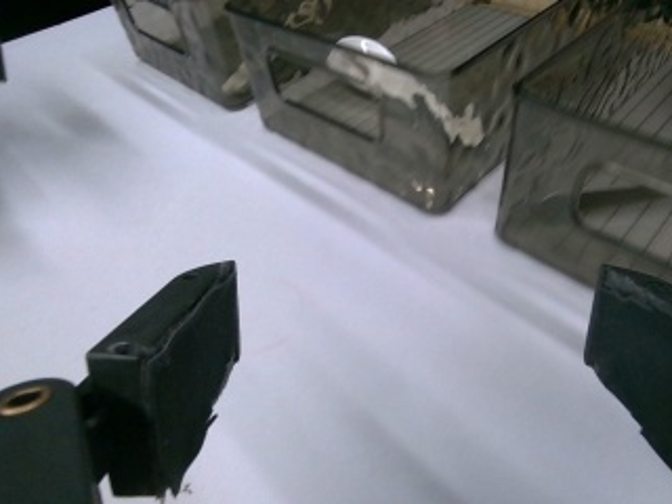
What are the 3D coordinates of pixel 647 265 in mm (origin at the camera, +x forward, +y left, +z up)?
(160, -115, -5)

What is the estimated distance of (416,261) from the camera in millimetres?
212

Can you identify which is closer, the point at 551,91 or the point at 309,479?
the point at 309,479

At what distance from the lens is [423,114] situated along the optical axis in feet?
0.624

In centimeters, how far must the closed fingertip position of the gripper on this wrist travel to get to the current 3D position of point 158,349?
6.2

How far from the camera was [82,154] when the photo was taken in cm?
31.7

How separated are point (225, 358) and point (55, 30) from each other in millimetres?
537

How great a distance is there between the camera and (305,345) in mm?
191

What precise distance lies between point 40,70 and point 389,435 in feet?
1.458

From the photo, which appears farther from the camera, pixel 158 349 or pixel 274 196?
pixel 274 196

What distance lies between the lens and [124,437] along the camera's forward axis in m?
0.066

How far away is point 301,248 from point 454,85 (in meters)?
0.103

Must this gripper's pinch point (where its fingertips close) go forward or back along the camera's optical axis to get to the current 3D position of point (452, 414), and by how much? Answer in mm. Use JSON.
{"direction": "forward", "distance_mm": 50}

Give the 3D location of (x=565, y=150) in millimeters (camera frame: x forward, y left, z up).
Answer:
(156, -82, 36)

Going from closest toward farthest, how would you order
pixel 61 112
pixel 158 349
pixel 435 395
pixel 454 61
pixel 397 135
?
pixel 158 349, pixel 435 395, pixel 397 135, pixel 454 61, pixel 61 112

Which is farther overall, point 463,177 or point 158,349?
point 463,177

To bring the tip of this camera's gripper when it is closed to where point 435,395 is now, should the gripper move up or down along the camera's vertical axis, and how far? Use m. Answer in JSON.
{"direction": "down", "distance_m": 0.047}

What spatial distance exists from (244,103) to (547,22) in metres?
0.204

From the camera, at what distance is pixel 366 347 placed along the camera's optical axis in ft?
0.608

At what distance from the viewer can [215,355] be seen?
84mm

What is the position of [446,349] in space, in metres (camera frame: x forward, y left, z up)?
(0.179, -0.044, -0.039)

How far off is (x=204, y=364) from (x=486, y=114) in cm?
18.1

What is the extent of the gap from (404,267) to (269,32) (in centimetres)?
13.9

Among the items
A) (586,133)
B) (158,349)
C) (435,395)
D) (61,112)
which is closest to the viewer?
(158,349)

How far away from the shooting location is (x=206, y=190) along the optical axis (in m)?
0.271

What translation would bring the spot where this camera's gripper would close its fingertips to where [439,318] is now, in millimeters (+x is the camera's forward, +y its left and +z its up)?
(77, -27, -21)

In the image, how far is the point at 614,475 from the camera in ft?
0.456
